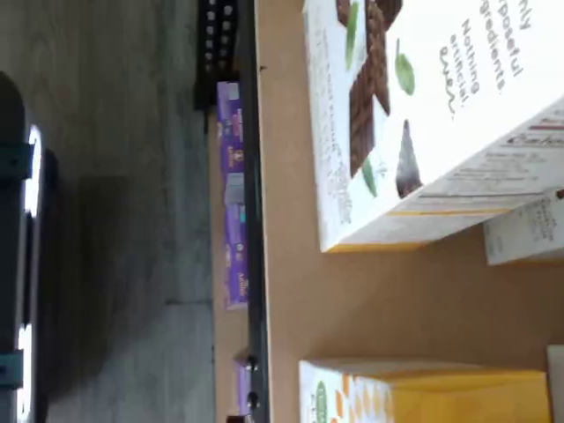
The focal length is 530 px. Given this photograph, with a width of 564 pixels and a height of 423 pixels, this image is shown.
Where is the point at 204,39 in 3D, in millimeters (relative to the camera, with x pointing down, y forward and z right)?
(-277, 814, -129)

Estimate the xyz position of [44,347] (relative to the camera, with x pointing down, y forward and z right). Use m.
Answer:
(0.200, 0.845, -0.387)

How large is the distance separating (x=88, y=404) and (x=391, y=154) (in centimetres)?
88.7

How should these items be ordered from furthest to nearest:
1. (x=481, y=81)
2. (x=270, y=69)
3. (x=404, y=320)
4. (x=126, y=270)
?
(x=126, y=270) → (x=270, y=69) → (x=404, y=320) → (x=481, y=81)

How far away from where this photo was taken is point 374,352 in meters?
0.273

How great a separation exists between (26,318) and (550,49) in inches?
26.58

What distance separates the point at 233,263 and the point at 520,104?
64.4 centimetres

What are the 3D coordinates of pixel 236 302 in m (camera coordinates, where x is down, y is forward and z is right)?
(0.112, 0.729, -0.073)

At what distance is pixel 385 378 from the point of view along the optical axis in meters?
0.151

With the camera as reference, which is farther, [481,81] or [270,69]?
[270,69]

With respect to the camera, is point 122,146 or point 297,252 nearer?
point 297,252

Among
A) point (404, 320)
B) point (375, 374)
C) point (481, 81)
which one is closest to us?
point (481, 81)

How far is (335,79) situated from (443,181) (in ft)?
0.345

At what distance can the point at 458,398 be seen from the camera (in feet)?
0.450

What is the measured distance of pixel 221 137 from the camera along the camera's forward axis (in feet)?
2.571

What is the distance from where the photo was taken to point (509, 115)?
11.3 centimetres

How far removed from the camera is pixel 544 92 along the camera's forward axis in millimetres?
102

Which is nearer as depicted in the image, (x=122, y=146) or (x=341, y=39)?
(x=341, y=39)

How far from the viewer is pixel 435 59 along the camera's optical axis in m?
0.143

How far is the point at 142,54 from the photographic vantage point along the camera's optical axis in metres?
1.068

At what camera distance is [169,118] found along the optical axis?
1049 millimetres

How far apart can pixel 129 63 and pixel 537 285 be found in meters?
0.954

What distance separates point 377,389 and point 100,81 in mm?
1025
